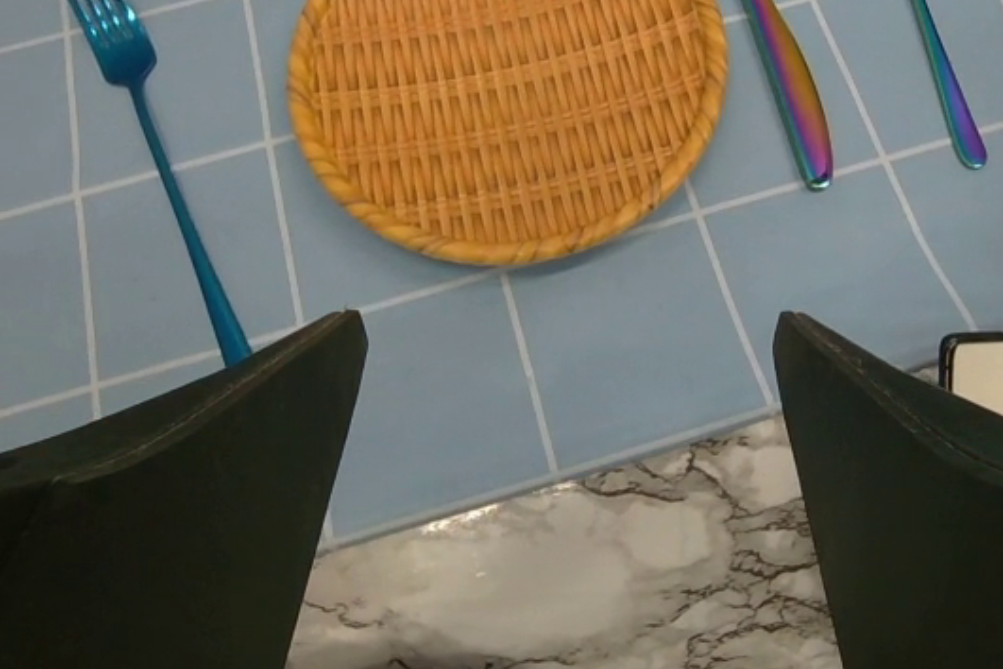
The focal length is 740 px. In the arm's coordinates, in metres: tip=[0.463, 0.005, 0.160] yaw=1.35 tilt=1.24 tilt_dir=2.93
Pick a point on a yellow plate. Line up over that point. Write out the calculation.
Yellow plate: pixel (507, 84)
Going straight down, the gripper lands at: (590, 420)
Offset right in the image ≈ -0.035 m
Offset up in the image ≈ 0.137 m
Image right, in the arm's axes = (cos(yaw), sin(yaw)) = (cos(1.35), sin(1.35)) = (0.219, 0.976)
Image up, in the arm's axes = (-sin(yaw), cos(yaw)) = (-0.976, 0.219)
Move = offset right × image right + offset up × image up = -0.035 × (0.219, 0.976) + 0.137 × (-0.976, 0.219) = (-0.141, -0.004) m
Target = tip + move = (0.463, 0.005) + (-0.141, -0.004) = (0.322, 0.001) m
Distance to move = √((-0.141)² + (-0.004)²) = 0.141 m
Lined up before the move (within 0.02 m)? 0.141 ≥ 0.02, so no
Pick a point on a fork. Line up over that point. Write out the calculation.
Fork: pixel (121, 42)
Going straight down, the gripper lands at: (590, 420)
Offset right in the image ≈ -0.204 m
Offset up in the image ≈ 0.160 m
Image right, in the arm's axes = (cos(yaw), sin(yaw)) = (cos(1.35), sin(1.35)) = (0.219, 0.976)
Image up, in the arm's axes = (-sin(yaw), cos(yaw)) = (-0.976, 0.219)
Move = offset right × image right + offset up × image up = -0.204 × (0.219, 0.976) + 0.160 × (-0.976, 0.219) = (-0.201, -0.164) m
Target = tip + move = (0.463, 0.005) + (-0.201, -0.164) = (0.262, -0.159) m
Distance to move = √((-0.201)² + (-0.164)²) = 0.259 m
Lined up before the move (within 0.02 m)? 0.259 ≥ 0.02, so no
